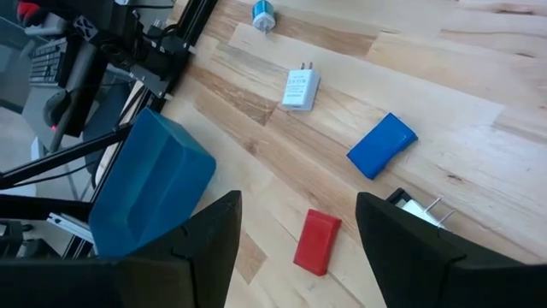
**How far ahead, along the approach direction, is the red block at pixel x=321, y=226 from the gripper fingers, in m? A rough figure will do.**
roughly 0.15 m

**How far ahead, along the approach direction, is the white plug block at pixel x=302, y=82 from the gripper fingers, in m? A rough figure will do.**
roughly 0.26 m

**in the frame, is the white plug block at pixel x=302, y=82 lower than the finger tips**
no

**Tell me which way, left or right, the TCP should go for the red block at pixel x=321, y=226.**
right

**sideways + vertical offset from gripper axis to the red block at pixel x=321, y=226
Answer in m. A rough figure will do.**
0.04 m right and 0.12 m down

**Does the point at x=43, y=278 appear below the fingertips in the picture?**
yes

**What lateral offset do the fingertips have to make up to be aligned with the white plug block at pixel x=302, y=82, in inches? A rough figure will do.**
1 in right

